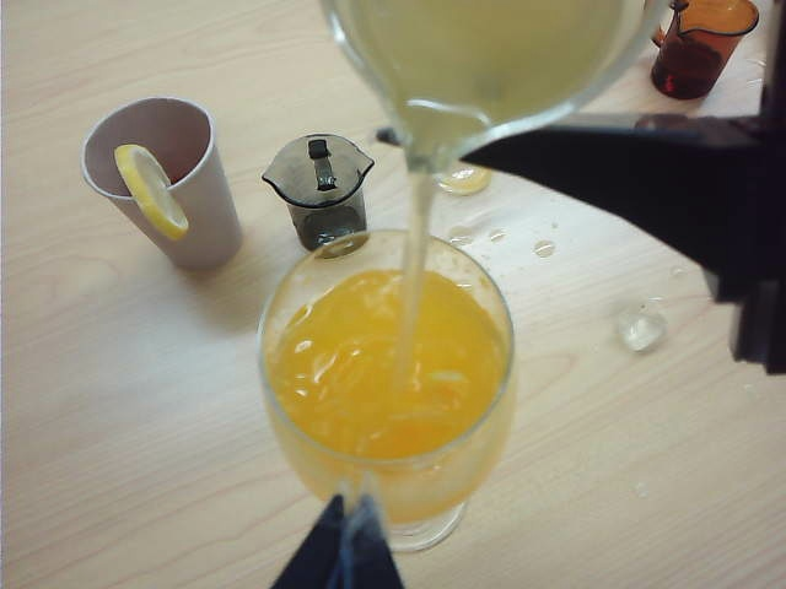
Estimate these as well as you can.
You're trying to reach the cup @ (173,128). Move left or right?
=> Left.
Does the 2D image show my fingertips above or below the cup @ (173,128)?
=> Below.
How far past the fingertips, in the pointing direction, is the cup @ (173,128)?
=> 285 millimeters.
